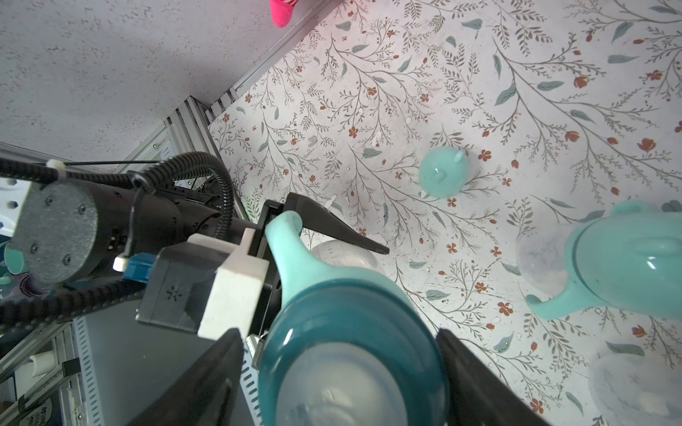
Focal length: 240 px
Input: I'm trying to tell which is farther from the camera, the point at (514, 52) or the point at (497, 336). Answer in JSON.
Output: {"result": "point at (514, 52)"}
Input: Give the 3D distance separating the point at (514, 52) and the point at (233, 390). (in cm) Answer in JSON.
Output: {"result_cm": 49.8}
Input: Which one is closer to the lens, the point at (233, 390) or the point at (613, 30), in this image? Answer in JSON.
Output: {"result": "point at (233, 390)"}
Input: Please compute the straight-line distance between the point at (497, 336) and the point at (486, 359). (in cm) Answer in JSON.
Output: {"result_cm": 3.3}
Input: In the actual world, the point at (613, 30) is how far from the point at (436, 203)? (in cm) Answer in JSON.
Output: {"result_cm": 32.0}
